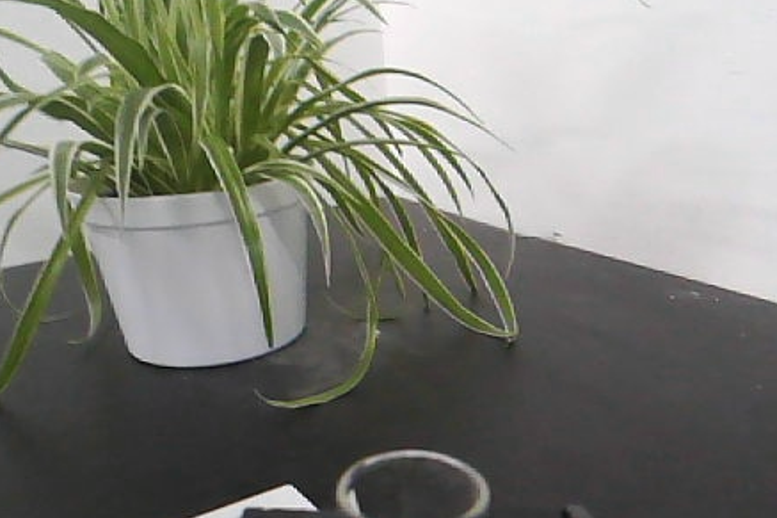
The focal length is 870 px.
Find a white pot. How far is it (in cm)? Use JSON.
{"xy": [196, 276], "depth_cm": 60.9}
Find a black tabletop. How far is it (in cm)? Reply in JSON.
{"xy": [692, 419], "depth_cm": 51.4}
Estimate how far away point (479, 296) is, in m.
0.736
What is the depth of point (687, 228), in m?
0.746
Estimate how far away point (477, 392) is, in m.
0.568
